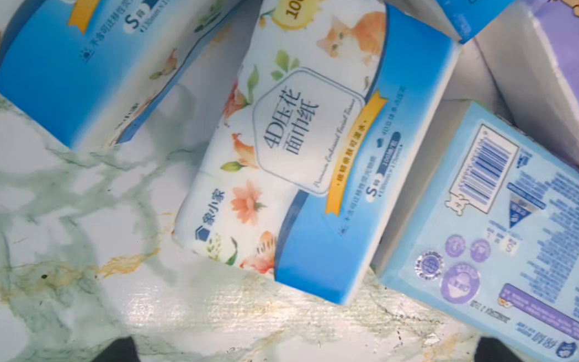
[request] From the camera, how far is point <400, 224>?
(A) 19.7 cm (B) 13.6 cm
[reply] A
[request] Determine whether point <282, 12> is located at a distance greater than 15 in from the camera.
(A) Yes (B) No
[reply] B
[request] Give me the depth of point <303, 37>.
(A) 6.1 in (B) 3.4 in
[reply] A
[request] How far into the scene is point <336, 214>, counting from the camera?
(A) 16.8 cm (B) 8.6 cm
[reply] A
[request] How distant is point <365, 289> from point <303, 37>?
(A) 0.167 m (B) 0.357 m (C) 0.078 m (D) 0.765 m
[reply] A
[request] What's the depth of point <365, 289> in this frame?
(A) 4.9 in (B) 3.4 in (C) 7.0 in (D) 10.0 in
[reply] D
